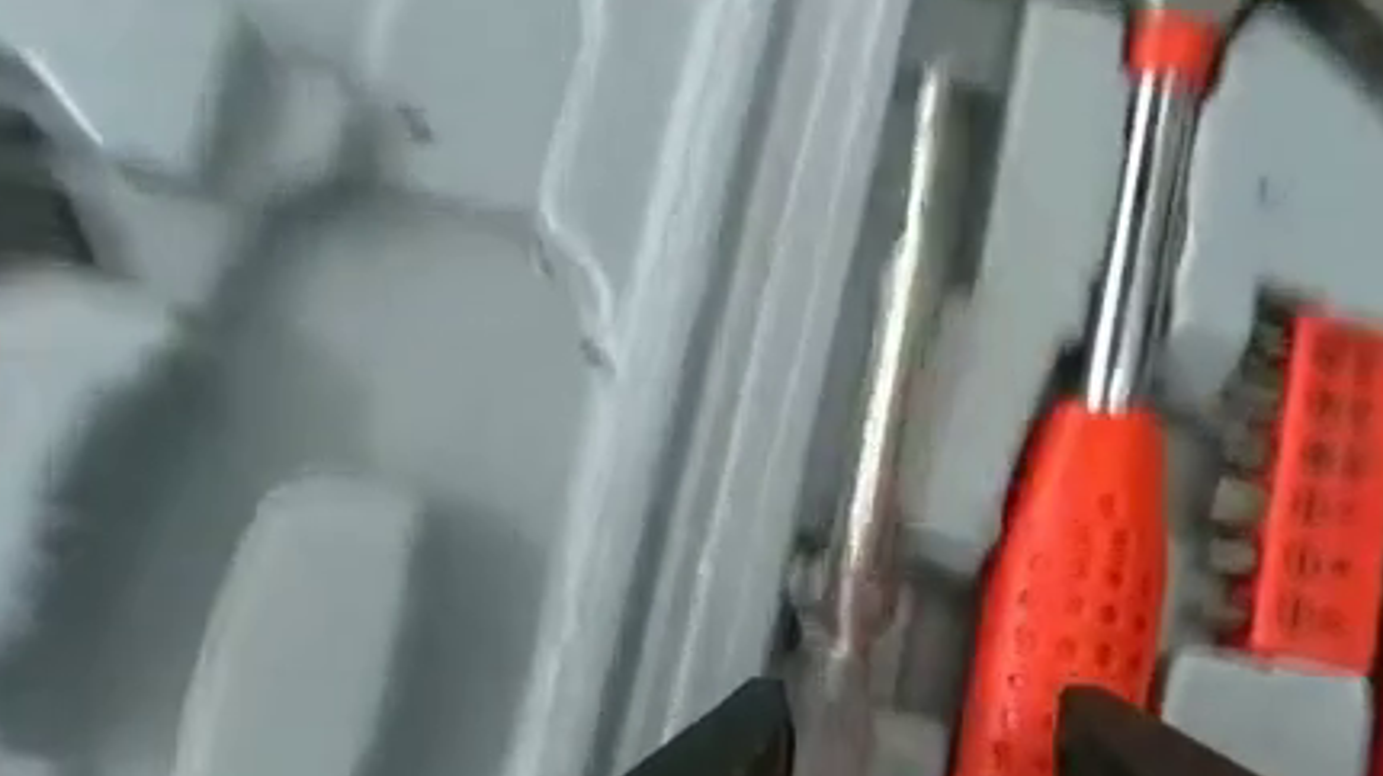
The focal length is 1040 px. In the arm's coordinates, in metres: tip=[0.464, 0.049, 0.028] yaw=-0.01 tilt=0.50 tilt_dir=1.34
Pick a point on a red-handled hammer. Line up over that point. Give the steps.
Red-handled hammer: at (1079, 633)
Going straight down, the gripper lands at: (898, 722)
Gap right in the picture ~ 0.021 m
Gap up in the picture ~ 0.010 m
Picture right, in the arm's axes = (cos(yaw), sin(yaw)) = (cos(-0.01), sin(-0.01)) = (1.000, -0.010)
Picture up, in the arm's axes = (-sin(yaw), cos(yaw)) = (0.010, 1.000)
Move = gap right * picture right + gap up * picture up = 0.021 * (1.000, -0.010) + 0.010 * (0.010, 1.000) = (0.021, 0.010) m
Target = tip + move = (0.464, 0.049) + (0.021, 0.010) = (0.485, 0.059) m
Length of the move = sqrt(0.021**2 + 0.010**2) = 0.023 m
Already lined up (within 0.02 m)? 0.023 >= 0.02, so no
